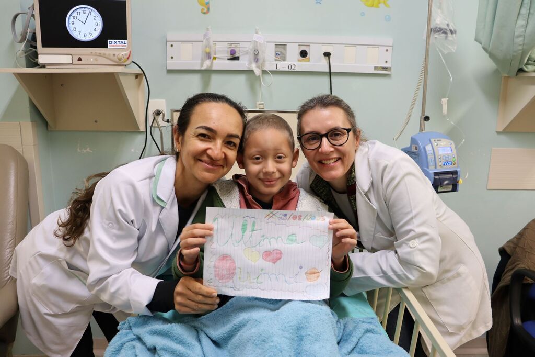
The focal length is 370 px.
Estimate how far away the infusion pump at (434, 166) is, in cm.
160.4
